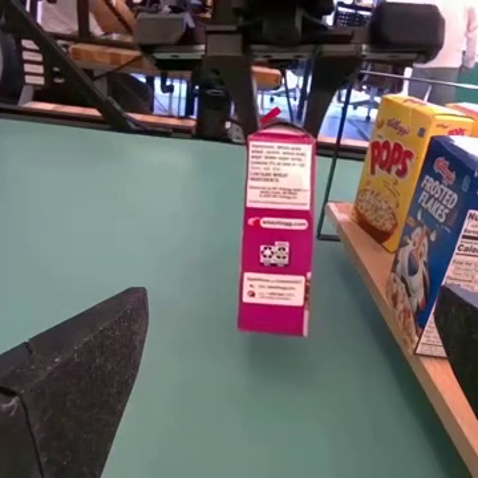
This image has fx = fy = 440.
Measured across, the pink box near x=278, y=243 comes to 4.1 cm.
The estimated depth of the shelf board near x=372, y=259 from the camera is 38.3 cm.
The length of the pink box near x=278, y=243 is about 12.5 cm.
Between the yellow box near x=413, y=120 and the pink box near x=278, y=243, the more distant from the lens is the yellow box.
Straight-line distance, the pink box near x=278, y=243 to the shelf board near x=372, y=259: 15.2 cm.
